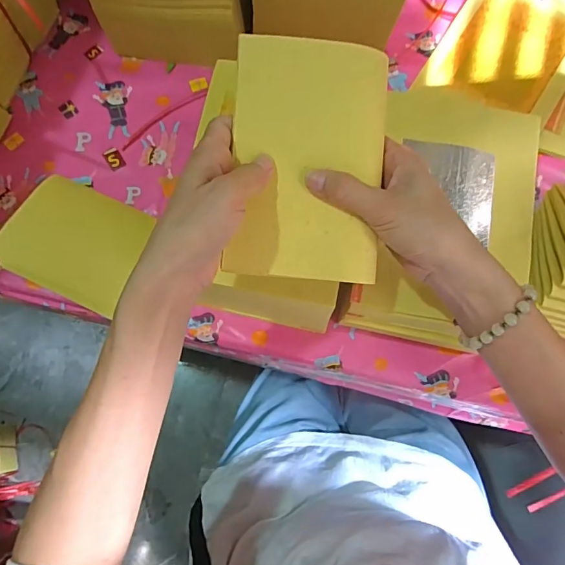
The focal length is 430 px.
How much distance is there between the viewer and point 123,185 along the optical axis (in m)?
0.49

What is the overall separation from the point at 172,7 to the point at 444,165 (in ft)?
1.14

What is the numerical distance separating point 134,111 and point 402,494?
1.869ft

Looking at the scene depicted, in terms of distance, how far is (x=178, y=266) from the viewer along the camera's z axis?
0.25m

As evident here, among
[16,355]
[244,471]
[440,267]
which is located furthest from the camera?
[16,355]

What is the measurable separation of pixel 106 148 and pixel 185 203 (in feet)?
1.02

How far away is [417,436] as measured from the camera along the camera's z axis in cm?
57.8

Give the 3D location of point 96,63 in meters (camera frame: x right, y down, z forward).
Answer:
(-0.231, -0.272, 0.533)

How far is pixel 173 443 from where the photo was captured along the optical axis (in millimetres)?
1116

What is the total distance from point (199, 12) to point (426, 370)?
46.1 centimetres

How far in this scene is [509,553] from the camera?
1.625 feet

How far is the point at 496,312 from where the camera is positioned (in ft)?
0.94

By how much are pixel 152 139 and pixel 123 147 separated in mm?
35

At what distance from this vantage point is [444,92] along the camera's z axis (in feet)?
1.70

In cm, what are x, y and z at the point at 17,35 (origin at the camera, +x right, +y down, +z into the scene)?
(-30.7, -28.6, 49.7)

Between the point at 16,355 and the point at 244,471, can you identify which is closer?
the point at 244,471

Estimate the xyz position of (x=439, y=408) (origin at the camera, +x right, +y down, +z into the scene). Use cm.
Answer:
(17.5, 13.9, 47.5)

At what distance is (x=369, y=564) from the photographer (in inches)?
15.90

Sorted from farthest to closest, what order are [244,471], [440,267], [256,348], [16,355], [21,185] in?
[16,355] > [244,471] > [21,185] > [256,348] > [440,267]

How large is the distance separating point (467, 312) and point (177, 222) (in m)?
0.20

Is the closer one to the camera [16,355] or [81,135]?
[81,135]

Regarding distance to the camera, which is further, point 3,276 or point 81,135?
point 81,135

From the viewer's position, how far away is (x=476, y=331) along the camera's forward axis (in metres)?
0.30
